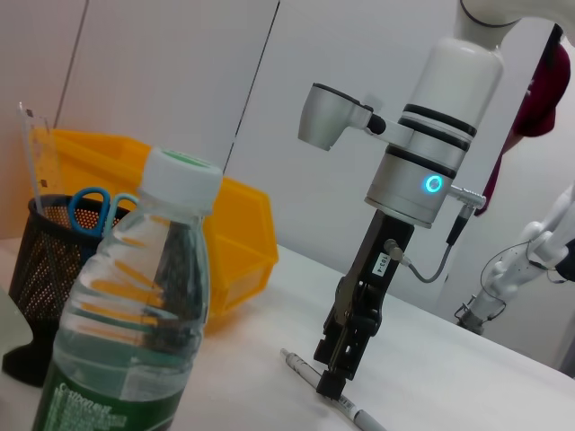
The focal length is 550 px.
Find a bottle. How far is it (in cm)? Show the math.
Pixel: (127, 345)
Endpoints: (75, 283), (206, 319)
Size in pixels = √((206 − 75)² + (319 − 283)²) = 136 px
Real size ≈ 5.5 cm
Depth = focal length × real size ÷ size in pixels = 550 × 5.5 ÷ 136 = 22.2 cm
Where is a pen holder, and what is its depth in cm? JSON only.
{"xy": [55, 251], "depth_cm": 32.7}
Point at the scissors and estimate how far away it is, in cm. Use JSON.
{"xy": [106, 206], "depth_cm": 38.4}
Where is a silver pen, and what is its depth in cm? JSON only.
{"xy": [358, 417], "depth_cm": 42.4}
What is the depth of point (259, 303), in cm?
60.6
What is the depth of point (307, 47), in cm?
87.6
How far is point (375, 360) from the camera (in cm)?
56.3
